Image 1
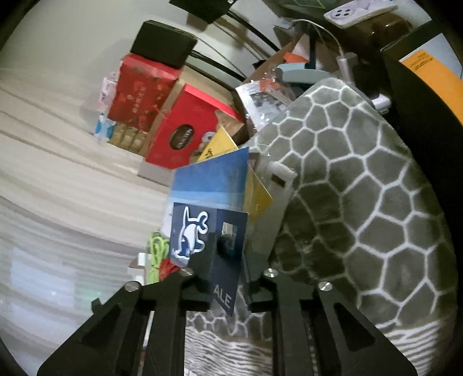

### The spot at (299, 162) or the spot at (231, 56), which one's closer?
the spot at (299, 162)

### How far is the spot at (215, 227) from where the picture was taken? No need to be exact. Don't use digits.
thirteen centimetres

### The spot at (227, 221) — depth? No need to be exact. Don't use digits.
twelve centimetres

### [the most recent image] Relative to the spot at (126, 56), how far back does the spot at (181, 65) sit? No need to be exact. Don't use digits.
thirteen centimetres

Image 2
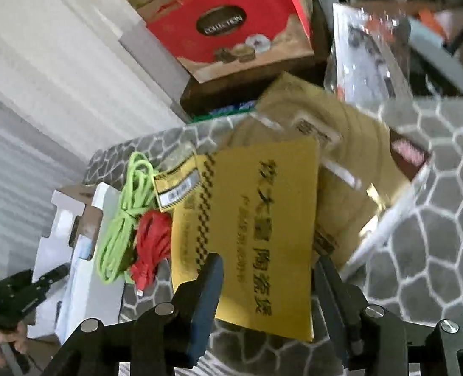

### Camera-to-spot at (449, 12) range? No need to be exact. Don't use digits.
thirty-three centimetres

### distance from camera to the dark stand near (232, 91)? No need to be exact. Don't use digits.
sixty-four centimetres

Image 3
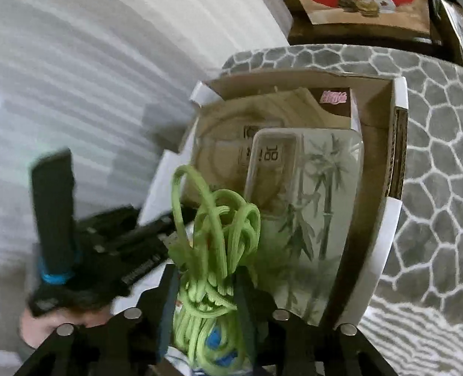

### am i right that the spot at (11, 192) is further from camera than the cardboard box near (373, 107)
yes

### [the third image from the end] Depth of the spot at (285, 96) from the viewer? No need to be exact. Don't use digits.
forty-two centimetres

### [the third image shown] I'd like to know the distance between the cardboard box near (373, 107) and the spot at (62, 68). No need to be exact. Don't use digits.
forty centimetres

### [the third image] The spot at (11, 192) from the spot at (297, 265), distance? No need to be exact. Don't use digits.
forty-three centimetres

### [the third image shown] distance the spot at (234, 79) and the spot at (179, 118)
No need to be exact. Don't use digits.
twenty-nine centimetres

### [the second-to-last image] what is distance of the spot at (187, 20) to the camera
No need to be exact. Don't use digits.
forty-nine centimetres

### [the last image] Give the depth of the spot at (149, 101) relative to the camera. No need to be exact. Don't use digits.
thirty-nine centimetres

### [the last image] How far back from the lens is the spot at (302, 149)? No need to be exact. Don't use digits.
thirteen centimetres

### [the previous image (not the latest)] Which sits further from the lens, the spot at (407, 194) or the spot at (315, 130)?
the spot at (315, 130)

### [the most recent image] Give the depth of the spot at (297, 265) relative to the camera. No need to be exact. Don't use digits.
twelve centimetres

